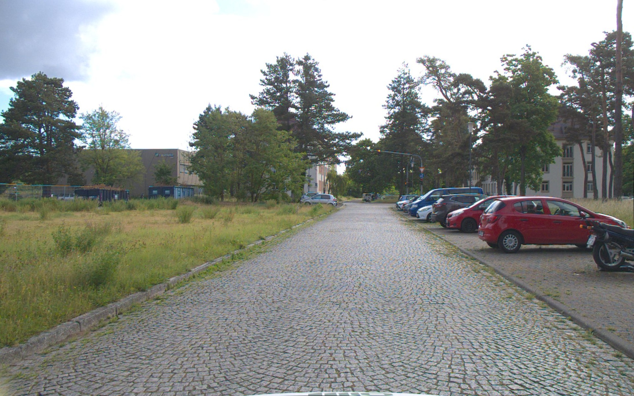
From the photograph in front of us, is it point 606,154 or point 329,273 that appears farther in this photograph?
point 606,154

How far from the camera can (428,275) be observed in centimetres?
987

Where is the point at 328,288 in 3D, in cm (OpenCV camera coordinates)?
(10, 142, 852)

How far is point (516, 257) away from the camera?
13.1 metres

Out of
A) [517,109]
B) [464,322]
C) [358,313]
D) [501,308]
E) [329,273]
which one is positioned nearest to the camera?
[464,322]

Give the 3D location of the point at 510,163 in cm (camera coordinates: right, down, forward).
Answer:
(2425, -391, 6882)

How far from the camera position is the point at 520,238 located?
14449mm

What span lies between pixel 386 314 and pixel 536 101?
6662 centimetres

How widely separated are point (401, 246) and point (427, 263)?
392 cm

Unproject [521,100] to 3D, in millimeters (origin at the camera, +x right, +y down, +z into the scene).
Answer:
(25030, -11268, 66806)

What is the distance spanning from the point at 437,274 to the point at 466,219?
12.6 meters

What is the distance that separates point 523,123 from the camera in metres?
55.2

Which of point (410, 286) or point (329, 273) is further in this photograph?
point (329, 273)

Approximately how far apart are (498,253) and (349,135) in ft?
214

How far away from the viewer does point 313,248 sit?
14995 millimetres

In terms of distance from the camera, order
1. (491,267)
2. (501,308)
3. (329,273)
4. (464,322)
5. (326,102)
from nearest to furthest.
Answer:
1. (464,322)
2. (501,308)
3. (329,273)
4. (491,267)
5. (326,102)

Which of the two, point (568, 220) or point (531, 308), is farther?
point (568, 220)

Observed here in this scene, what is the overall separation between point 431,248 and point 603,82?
48.2 metres

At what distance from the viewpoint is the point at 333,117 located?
7719 centimetres

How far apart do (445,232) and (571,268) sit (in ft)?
37.4

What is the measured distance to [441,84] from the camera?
78.1 m

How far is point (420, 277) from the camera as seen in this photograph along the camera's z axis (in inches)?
370

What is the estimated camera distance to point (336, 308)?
22.9 ft
